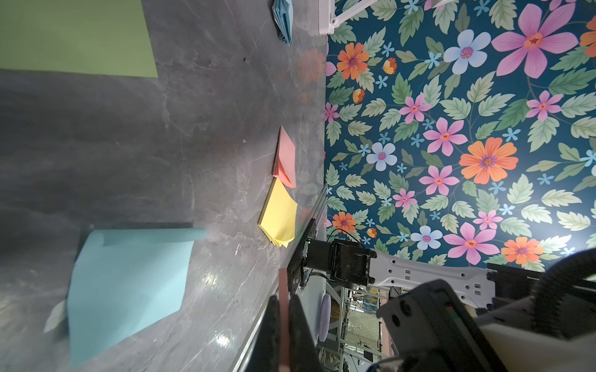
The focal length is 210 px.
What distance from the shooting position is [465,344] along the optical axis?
89 millimetres

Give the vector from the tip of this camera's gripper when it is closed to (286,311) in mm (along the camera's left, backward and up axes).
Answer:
(1, 16, 6)

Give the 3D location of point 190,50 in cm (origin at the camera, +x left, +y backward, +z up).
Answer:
(7.0, -15.0, 9.3)

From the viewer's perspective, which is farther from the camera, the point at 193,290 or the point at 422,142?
the point at 422,142

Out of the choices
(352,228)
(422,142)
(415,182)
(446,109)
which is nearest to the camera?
(446,109)

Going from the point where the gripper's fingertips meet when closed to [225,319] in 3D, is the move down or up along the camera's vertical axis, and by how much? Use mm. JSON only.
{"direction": "down", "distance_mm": 82}

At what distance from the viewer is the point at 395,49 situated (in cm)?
57.2

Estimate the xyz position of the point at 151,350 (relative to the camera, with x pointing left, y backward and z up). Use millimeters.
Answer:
(93, -142, -104)

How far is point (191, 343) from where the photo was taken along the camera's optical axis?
177mm

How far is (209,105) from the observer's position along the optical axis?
17.3 centimetres

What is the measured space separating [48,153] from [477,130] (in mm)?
806

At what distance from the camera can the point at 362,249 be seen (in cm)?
42.4

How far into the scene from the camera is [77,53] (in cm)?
9.3

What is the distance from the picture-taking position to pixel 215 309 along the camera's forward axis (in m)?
0.205

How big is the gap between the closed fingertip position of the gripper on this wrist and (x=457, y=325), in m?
0.075

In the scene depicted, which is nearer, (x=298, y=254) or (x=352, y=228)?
(x=298, y=254)

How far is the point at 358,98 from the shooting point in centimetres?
64.7

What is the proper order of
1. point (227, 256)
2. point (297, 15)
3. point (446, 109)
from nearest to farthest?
point (227, 256) < point (297, 15) < point (446, 109)

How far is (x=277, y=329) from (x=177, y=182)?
0.121 metres

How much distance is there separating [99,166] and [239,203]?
0.132 meters

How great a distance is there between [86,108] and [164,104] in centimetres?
4.3

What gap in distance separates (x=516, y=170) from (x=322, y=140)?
0.542m

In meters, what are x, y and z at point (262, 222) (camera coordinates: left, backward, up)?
(0.034, -0.277, -0.043)

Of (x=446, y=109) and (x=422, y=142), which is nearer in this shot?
(x=446, y=109)

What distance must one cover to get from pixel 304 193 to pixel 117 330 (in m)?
0.396

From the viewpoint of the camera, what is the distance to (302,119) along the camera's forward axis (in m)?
0.414

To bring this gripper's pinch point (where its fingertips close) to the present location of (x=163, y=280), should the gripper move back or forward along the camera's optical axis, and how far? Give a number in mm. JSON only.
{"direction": "forward", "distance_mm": 49}
